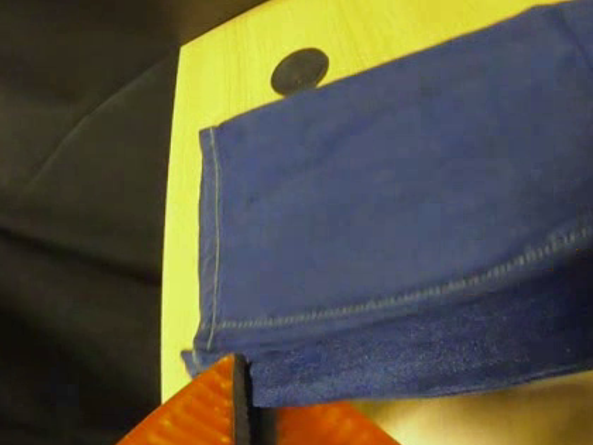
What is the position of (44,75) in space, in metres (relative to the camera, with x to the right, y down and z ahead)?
(-0.333, -0.215, 0.501)

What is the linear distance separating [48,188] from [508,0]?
0.752 metres

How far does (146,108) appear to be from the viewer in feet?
1.924

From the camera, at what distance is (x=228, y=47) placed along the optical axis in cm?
48.2

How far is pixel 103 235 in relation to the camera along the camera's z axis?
813 millimetres

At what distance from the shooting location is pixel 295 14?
0.452 meters

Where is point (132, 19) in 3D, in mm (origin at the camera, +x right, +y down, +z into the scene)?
(-191, -268, 453)

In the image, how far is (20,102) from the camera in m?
0.530

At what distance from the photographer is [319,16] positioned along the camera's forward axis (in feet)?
1.424

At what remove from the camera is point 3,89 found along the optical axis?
0.499 metres

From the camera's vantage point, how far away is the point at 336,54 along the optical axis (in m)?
0.405

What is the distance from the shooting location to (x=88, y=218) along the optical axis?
0.796m

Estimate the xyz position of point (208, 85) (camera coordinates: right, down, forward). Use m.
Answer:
(-0.098, -0.173, 0.474)
